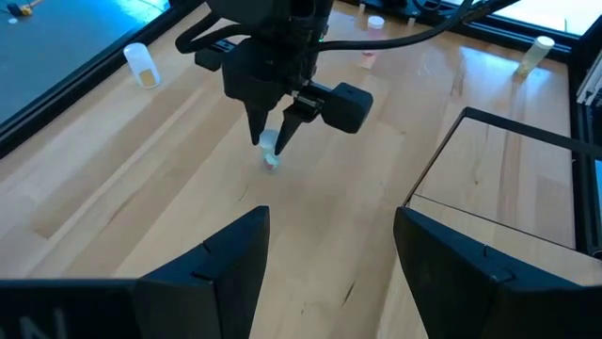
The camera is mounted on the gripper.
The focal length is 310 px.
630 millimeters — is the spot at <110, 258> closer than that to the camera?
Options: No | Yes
Yes
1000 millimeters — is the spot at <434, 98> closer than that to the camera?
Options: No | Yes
Yes
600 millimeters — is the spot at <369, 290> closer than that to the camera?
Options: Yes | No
Yes
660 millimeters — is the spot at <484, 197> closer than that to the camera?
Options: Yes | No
Yes
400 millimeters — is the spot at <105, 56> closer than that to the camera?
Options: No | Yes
No
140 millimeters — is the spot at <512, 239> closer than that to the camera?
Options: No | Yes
No
